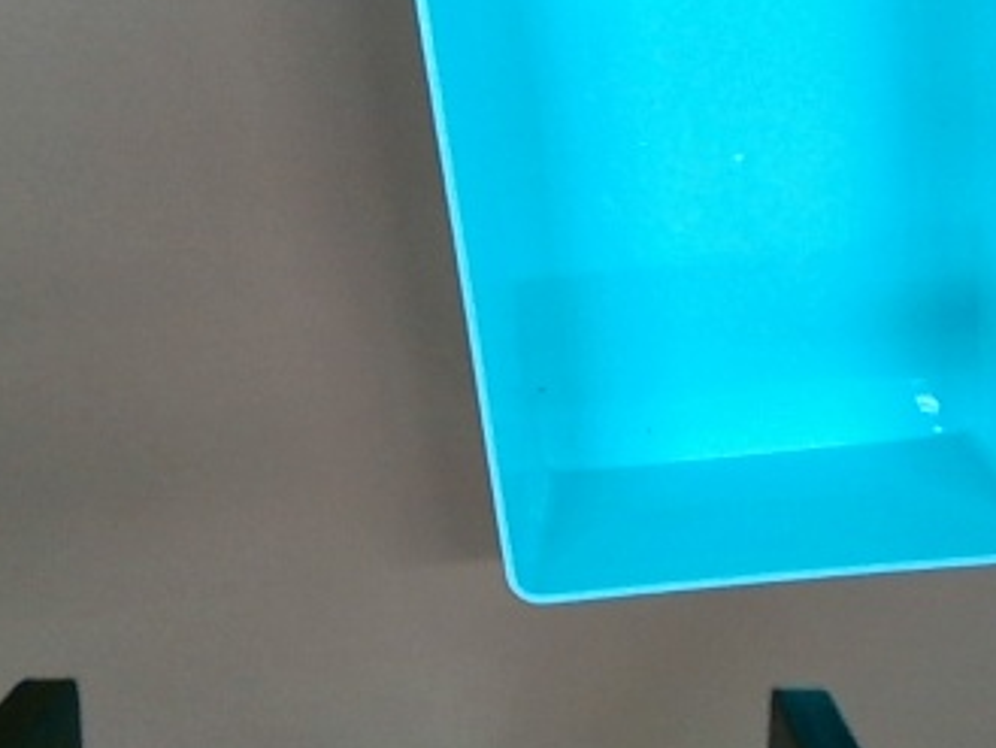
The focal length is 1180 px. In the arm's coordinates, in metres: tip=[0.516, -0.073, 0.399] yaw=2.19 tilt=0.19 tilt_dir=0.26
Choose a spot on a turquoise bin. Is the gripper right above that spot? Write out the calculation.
Turquoise bin: pixel (758, 19)
Where the gripper would land: (539, 161)
Offset right in the picture: about 0.097 m
Offset up in the picture: about 0.064 m
Picture right, in the arm's axes = (cos(yaw), sin(yaw)) = (cos(2.19), sin(2.19)) = (-0.580, 0.814)
Picture up, in the arm's axes = (-sin(yaw), cos(yaw)) = (-0.814, -0.580)
Move = offset right * picture right + offset up * picture up = 0.097 * (-0.580, 0.814) + 0.064 * (-0.814, -0.580) = (-0.108, 0.042) m
New position = tip + move = (0.516, -0.073) + (-0.108, 0.042) = (0.408, -0.031) m
Length of the move = sqrt((-0.108)^2 + 0.042^2) = 0.116 m
Lined up (within 0.02 m)? 0.116 >= 0.02, so no
